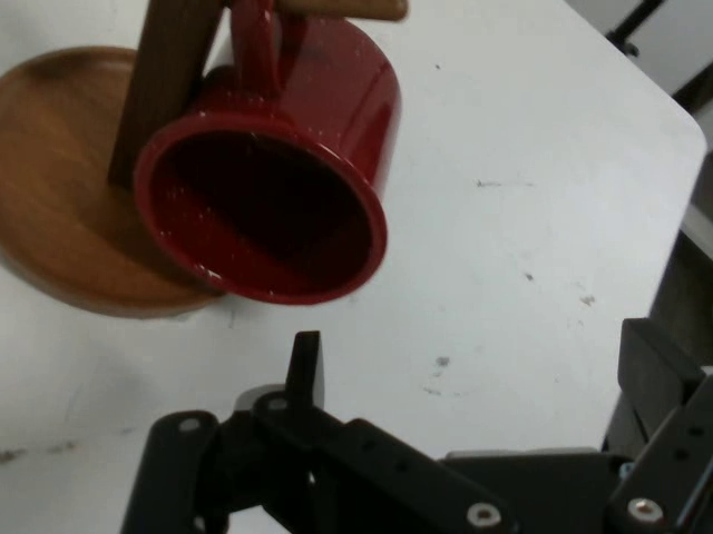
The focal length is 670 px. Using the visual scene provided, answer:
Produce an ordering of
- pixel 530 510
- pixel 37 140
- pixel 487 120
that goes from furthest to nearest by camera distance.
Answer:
pixel 487 120 > pixel 37 140 > pixel 530 510

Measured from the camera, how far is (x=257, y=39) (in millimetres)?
224

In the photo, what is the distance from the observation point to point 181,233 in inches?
11.63

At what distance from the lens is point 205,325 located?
337mm

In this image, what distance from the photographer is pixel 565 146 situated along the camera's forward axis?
0.528 meters

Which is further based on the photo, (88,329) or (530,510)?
(88,329)

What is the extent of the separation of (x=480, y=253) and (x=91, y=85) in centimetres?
24.9

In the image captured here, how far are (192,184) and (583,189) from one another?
322 millimetres

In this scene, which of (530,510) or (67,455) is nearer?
(530,510)

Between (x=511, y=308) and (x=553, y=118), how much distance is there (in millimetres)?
187

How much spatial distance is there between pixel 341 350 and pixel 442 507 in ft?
0.885

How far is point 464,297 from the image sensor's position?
41.8cm

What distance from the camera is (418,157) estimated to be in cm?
45.2

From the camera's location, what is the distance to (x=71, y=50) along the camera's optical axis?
34.1 centimetres

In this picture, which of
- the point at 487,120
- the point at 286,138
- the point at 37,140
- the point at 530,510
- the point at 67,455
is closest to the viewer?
the point at 530,510

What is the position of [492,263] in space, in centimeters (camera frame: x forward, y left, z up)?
(44.0, -8.9, 0.2)

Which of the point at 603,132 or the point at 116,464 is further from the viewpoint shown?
the point at 603,132

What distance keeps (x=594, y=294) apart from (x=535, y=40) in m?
0.236

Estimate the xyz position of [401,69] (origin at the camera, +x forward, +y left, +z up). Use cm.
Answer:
(48.2, -3.2, 14.1)

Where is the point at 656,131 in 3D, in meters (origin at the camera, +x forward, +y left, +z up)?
(0.597, -0.263, 0.118)

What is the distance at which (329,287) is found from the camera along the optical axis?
0.295 meters

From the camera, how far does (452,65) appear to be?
0.510 m

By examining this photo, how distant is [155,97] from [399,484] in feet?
0.711
